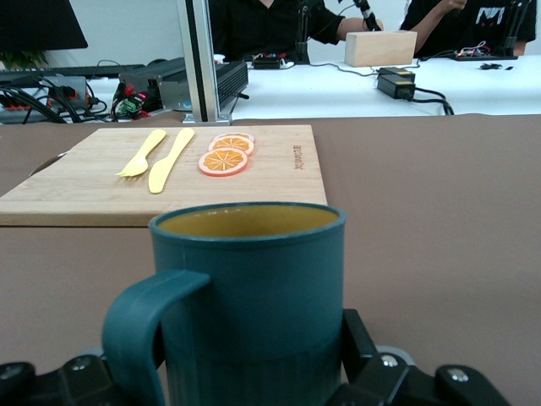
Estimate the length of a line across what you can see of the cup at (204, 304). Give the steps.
Real size ≈ 7.7 cm
Opposite edges: (112, 304), (341, 304)
Apparent size = 341 − 112 = 229 px
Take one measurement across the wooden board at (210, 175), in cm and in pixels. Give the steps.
Real size ≈ 32.4 cm
Opposite edges: (27, 179), (319, 173)
Apparent size = √((319 − 27)² + (179 − 173)²) = 292 px
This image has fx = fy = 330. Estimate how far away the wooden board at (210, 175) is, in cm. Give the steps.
Distance = focal length × real size / apparent size = 330 × 32.4 / 292 = 36.6 cm
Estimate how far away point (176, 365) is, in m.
0.11
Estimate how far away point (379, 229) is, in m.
0.29
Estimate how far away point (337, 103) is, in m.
0.69
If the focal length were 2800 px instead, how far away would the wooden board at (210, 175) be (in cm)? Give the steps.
Distance = focal length × real size / apparent size = 2800 × 32.4 / 292 = 310.7 cm
